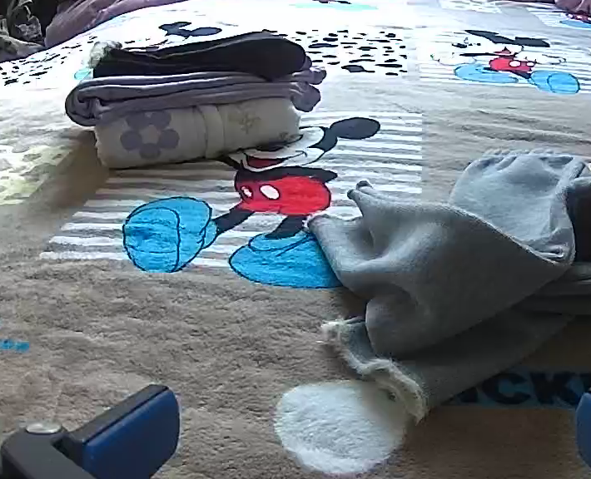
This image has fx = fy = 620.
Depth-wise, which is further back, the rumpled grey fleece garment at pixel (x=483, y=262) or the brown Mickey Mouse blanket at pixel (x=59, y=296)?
I think the brown Mickey Mouse blanket.
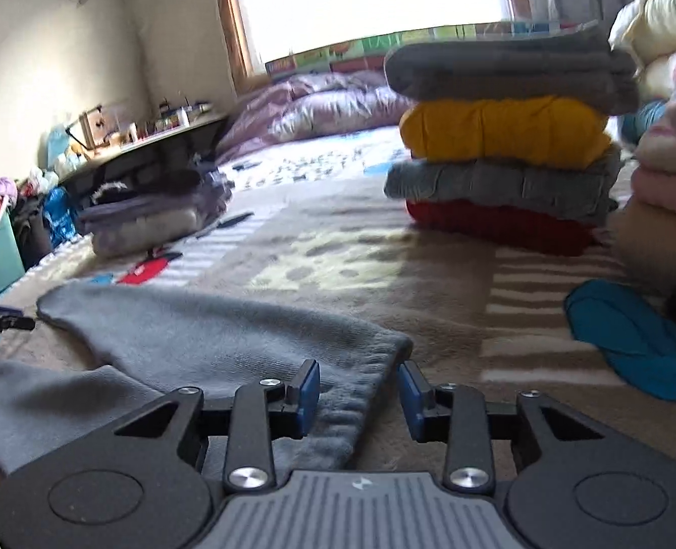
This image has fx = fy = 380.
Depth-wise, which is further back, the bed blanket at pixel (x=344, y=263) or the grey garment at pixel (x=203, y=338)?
I think the bed blanket.
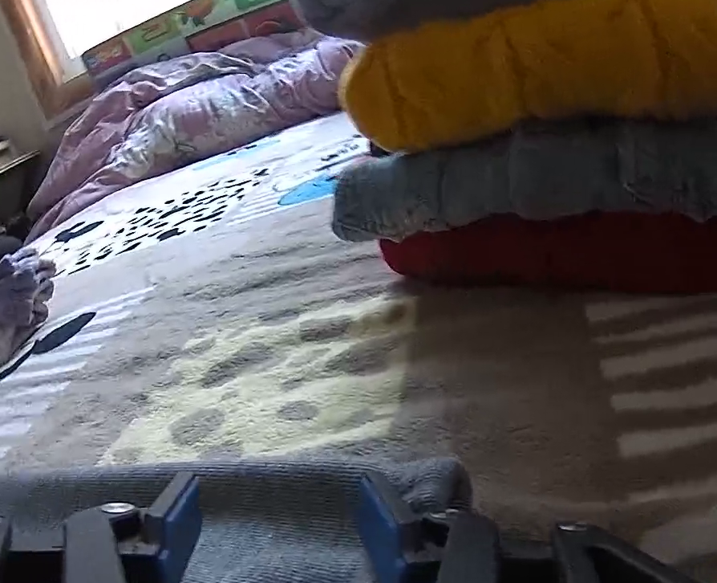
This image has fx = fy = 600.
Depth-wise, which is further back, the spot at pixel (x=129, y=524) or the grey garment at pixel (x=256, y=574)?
I think the grey garment at pixel (x=256, y=574).
